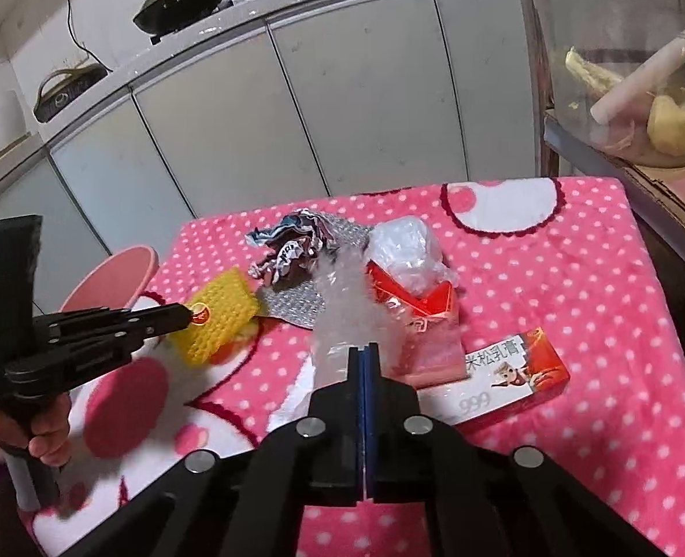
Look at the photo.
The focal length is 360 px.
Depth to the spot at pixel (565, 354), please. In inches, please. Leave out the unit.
7.4
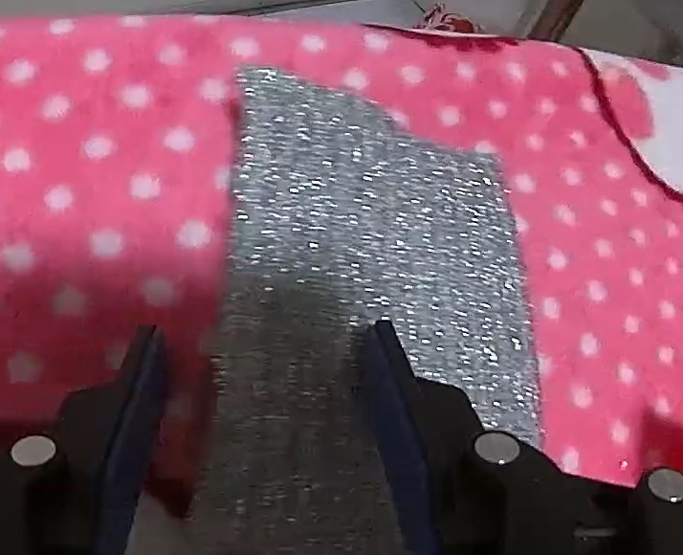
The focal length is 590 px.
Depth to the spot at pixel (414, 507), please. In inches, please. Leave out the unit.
3.4
